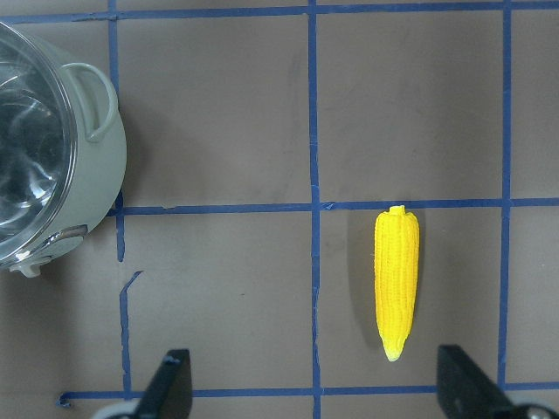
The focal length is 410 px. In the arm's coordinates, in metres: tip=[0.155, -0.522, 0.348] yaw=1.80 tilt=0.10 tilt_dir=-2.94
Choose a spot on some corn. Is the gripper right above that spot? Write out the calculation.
Corn: pixel (396, 227)
Going straight down, the gripper lands at: (293, 255)
Error right in the picture ≈ 0.117 m
Error up in the picture ≈ 0.035 m
Picture right, in the arm's axes = (cos(yaw), sin(yaw)) = (cos(1.80), sin(1.80)) = (-0.227, 0.974)
Picture up, in the arm's axes = (-sin(yaw), cos(yaw)) = (-0.974, -0.227)
Move = error right * picture right + error up * picture up = 0.117 * (-0.227, 0.974) + 0.035 * (-0.974, -0.227) = (-0.061, 0.106) m
Target = tip + move = (0.155, -0.522) + (-0.061, 0.106) = (0.094, -0.416) m
Distance to move = sqrt((-0.061)^2 + 0.106^2) = 0.122 m
Lined up (within 0.02 m)? 0.122 >= 0.02, so no
